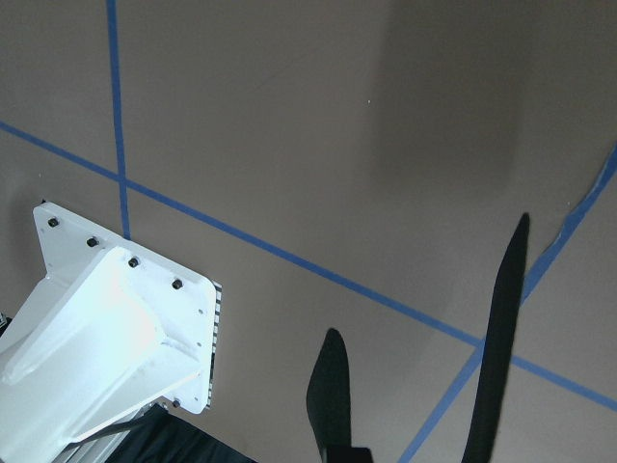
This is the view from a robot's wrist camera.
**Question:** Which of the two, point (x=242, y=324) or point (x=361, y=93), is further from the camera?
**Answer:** Point (x=242, y=324).

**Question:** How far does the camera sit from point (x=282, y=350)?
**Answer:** Approximately 460 mm.

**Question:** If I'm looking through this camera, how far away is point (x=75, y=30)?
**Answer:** Approximately 366 mm.

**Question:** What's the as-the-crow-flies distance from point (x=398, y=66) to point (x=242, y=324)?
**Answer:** Approximately 303 mm.

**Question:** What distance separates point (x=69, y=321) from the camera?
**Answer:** Approximately 460 mm.

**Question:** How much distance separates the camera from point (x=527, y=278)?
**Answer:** Approximately 311 mm.

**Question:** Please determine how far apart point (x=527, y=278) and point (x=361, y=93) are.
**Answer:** Approximately 173 mm.

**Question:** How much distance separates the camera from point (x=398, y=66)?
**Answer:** Approximately 277 mm.

